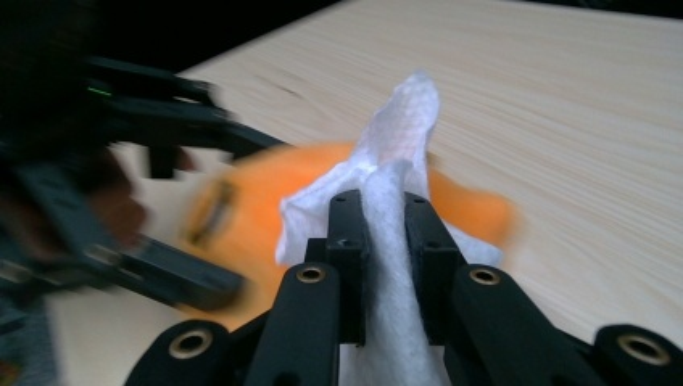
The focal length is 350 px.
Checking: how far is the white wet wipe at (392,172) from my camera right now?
106mm.
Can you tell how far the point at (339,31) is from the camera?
495mm.
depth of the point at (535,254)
197mm.
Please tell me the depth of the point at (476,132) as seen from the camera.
284mm.
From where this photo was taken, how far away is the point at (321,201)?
114mm.
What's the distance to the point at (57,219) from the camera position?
117mm.
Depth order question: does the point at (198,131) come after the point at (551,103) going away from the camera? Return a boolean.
False
